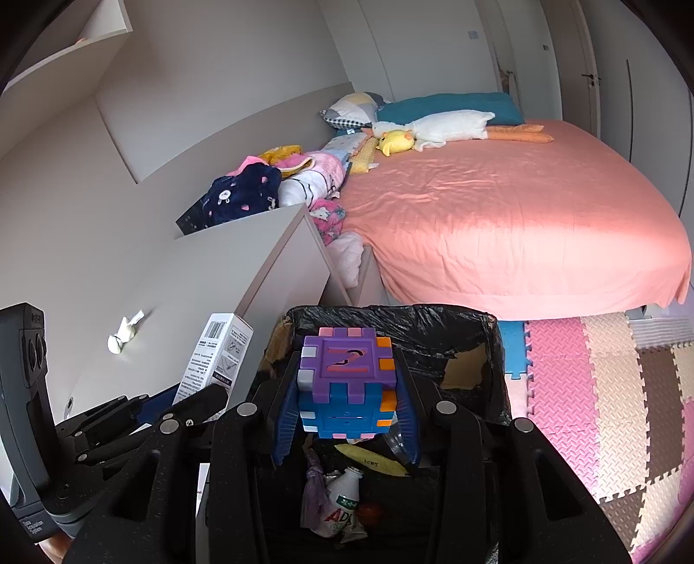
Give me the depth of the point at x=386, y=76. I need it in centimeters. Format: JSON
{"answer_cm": 205.2}

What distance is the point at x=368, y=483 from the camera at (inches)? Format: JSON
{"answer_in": 14.2}

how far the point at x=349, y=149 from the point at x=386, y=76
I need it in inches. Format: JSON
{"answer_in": 64.5}

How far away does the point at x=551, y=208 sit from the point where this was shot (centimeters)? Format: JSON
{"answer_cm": 66.7}

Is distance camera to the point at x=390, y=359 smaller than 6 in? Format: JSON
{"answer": true}

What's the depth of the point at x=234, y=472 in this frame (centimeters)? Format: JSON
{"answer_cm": 5.0}

